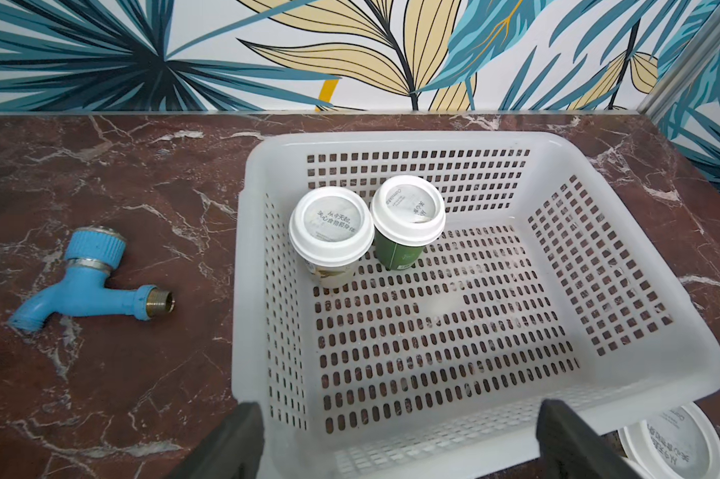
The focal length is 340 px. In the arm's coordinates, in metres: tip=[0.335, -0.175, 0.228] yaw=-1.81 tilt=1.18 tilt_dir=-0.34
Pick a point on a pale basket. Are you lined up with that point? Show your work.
Pale basket: at (248, 235)
Where the gripper would land if lowered straight down: (348, 469)
Gap right in the picture ≈ -0.084 m
Gap up in the picture ≈ 0.128 m
Picture right, in the arm's axes = (cos(yaw), sin(yaw)) = (cos(-1.81), sin(-1.81)) = (-0.237, -0.972)
Picture up, in the arm's axes = (-sin(yaw), cos(yaw)) = (0.972, -0.237)
Move = gap right × picture right + gap up × picture up = -0.084 × (-0.237, -0.972) + 0.128 × (0.972, -0.237) = (0.144, 0.051) m
Goal = tip + move = (0.335, -0.175) + (0.144, 0.051) = (0.479, -0.124) m
Length of the move = √(0.144² + 0.051²) = 0.153 m
Lined up (within 0.02 m)? 0.153 ≥ 0.02, so no
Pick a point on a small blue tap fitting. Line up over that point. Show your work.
Small blue tap fitting: at (84, 281)
Where the gripper would land if lowered straight down: (348, 469)
Gap right in the picture ≈ -0.220 m
Gap up in the picture ≈ 0.124 m
Picture right, in the arm's axes = (cos(yaw), sin(yaw)) = (cos(-1.81), sin(-1.81)) = (-0.237, -0.972)
Picture up, in the arm's axes = (-sin(yaw), cos(yaw)) = (0.972, -0.237)
Move = gap right × picture right + gap up × picture up = -0.220 × (-0.237, -0.972) + 0.124 × (0.972, -0.237) = (0.173, 0.184) m
Goal = tip + move = (0.335, -0.175) + (0.173, 0.184) = (0.508, 0.009) m
Length of the move = √(0.173² + 0.184²) = 0.253 m
Lined up to begin with (within 0.02 m)? 0.253 ≥ 0.02, so no
